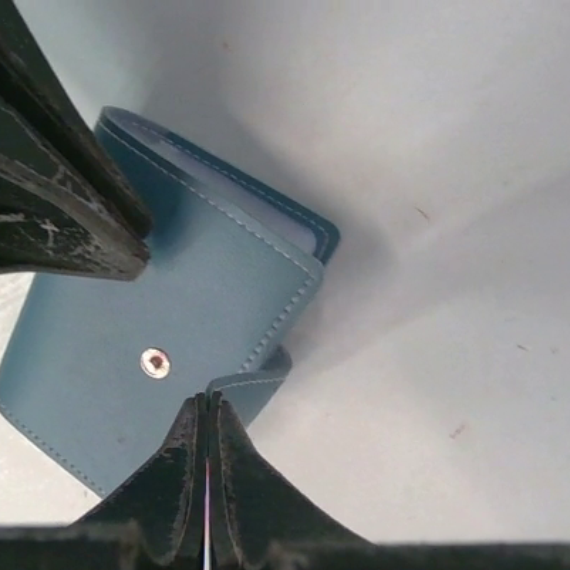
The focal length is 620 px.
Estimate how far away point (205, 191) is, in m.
0.160
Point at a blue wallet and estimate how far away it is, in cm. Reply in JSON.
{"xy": [122, 347], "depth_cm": 18.3}
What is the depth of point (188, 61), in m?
0.168
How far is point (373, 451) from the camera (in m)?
0.204
